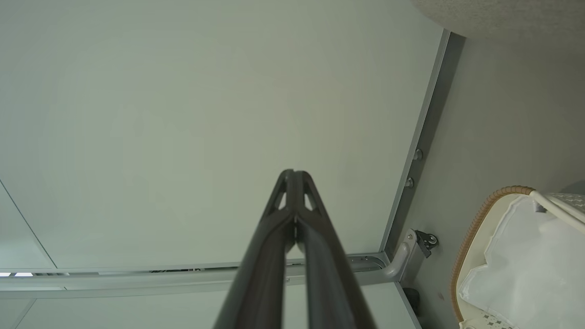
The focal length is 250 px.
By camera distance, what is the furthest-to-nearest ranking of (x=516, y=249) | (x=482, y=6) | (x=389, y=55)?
(x=389, y=55) → (x=516, y=249) → (x=482, y=6)

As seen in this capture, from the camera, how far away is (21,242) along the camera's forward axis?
0.71m

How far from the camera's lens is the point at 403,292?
78.9 centimetres

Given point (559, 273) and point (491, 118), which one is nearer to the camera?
point (559, 273)

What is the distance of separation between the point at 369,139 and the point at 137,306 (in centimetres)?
81.3

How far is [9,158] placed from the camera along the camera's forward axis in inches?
23.41

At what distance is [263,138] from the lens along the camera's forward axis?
2.176 ft

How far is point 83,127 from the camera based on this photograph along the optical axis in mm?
585

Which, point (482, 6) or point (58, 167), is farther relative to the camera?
point (58, 167)

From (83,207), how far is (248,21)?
69.4 cm

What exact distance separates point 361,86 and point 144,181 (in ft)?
2.07

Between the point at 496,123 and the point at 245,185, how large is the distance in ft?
2.04

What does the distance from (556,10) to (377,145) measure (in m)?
0.57

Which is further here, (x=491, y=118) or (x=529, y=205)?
(x=491, y=118)

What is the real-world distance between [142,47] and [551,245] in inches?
32.60

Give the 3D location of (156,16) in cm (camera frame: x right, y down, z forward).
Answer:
(-28.3, -30.9, 49.7)

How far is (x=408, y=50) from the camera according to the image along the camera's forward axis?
58.1 cm

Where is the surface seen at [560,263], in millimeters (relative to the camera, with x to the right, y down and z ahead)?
(401, 148, 367)

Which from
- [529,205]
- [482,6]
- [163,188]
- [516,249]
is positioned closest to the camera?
[482,6]

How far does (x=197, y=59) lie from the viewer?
0.55 m

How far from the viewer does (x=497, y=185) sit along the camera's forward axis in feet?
1.75

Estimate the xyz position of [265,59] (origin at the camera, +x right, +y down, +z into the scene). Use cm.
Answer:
(-6.2, -24.0, 56.4)

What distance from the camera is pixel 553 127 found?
415 millimetres
